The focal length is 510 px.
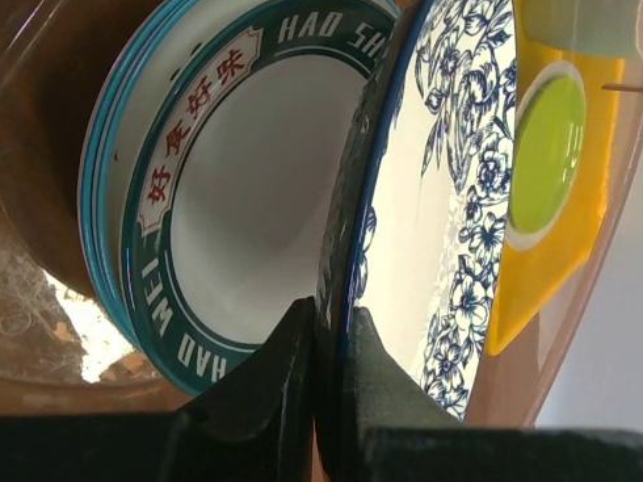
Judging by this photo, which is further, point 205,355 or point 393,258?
point 205,355

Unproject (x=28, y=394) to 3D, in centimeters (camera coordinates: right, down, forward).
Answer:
(-13.6, 7.1, 24.8)

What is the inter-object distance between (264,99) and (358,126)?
0.109m

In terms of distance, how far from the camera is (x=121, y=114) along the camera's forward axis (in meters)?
0.174

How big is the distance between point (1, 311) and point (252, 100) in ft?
0.462

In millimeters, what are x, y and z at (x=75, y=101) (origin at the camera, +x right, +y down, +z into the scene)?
(-105, -59, 224)

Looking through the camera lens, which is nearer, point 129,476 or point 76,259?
point 129,476

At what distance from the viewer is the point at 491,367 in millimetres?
623

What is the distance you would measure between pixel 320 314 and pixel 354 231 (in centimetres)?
2.3

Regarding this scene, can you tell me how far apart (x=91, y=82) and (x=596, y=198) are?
0.526 m

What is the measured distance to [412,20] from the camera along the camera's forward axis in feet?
0.409

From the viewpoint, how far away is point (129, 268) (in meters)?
0.183

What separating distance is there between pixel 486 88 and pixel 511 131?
1.51 inches

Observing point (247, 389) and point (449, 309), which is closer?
point (247, 389)

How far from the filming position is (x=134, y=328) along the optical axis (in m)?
0.190

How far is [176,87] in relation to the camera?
0.180 m

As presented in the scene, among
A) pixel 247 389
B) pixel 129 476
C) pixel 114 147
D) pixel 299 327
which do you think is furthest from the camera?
pixel 114 147

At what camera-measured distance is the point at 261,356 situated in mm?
104

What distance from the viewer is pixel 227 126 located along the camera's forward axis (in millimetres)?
207

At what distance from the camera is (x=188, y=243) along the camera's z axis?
8.34 inches

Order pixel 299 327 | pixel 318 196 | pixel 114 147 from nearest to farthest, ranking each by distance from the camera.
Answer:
pixel 299 327 → pixel 114 147 → pixel 318 196

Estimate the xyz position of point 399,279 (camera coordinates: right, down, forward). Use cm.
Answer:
(3.0, 1.5, 19.6)

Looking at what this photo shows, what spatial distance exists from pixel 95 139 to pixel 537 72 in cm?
38.9
